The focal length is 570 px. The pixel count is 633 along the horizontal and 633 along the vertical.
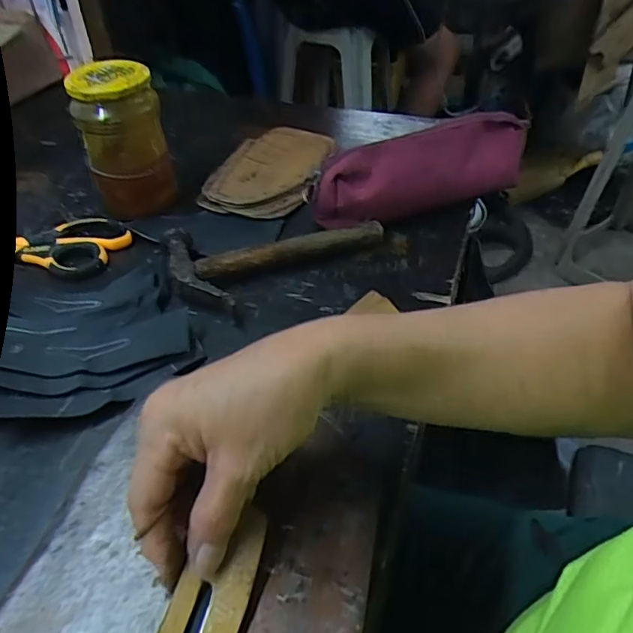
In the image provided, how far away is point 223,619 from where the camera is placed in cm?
26.2

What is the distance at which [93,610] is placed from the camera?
0.274 m

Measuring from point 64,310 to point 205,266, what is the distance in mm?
116

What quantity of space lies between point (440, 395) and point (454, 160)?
309 millimetres

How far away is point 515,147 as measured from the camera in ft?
1.829

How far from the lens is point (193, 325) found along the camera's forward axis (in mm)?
441

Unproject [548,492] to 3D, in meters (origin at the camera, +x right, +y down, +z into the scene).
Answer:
(0.235, 0.178, 0.571)

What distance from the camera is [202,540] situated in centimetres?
26.8

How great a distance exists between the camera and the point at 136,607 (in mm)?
274

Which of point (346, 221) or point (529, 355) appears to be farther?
point (346, 221)

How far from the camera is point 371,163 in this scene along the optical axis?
1.657ft

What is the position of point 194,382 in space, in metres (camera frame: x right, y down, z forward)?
(-0.057, 0.031, 0.265)

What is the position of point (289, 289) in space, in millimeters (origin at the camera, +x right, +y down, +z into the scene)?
(-22, -23, 476)

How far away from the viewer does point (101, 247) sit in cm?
51.7

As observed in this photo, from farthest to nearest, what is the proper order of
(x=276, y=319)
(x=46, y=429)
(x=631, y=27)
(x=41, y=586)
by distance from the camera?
(x=631, y=27), (x=276, y=319), (x=46, y=429), (x=41, y=586)

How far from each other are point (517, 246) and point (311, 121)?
3.676ft

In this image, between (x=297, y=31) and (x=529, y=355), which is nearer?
(x=529, y=355)

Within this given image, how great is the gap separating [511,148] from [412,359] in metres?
0.362

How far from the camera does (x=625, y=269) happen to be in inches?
65.05

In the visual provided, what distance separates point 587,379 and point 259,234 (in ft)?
1.094

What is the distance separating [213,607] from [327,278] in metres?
0.278

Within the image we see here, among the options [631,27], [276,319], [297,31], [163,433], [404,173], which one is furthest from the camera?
[297,31]

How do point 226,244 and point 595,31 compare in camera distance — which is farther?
point 595,31
